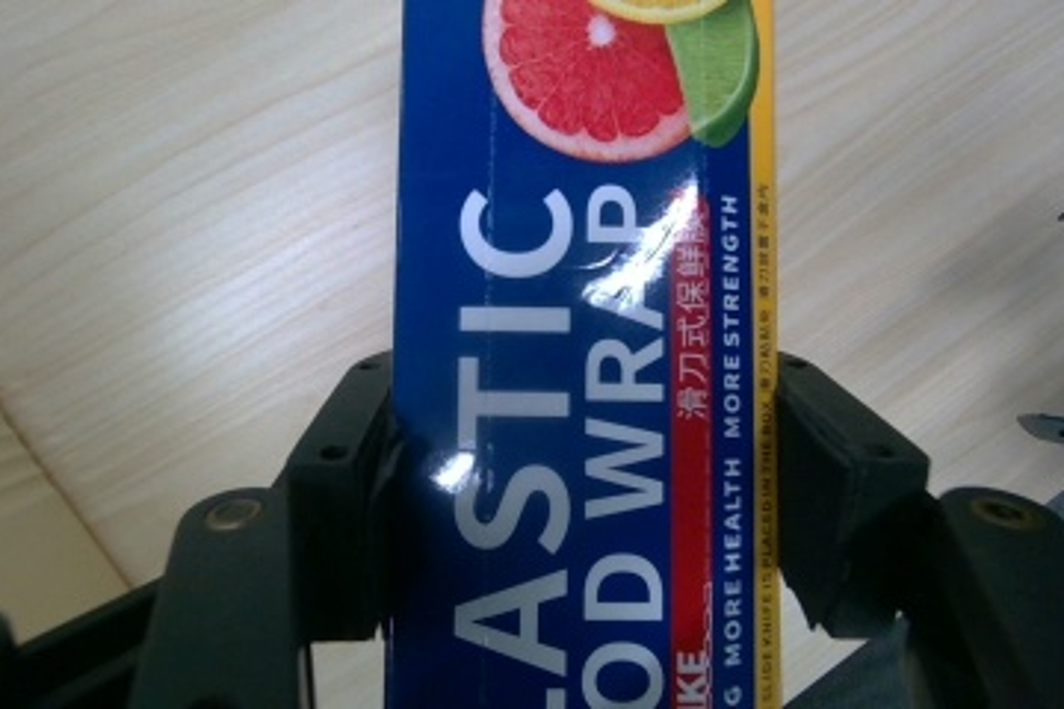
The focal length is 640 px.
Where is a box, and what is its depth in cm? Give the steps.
Pixel: (586, 305)
Opposite edges: (397, 354), (772, 354)
Size in the image = 772 - 397 = 375 px
Real size: about 5.1 cm
Depth = focal length * real size / size in the image = 640 * 5.1 / 375 = 8.7 cm
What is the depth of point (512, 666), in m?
0.081
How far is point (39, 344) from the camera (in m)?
0.251
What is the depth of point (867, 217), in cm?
31.4
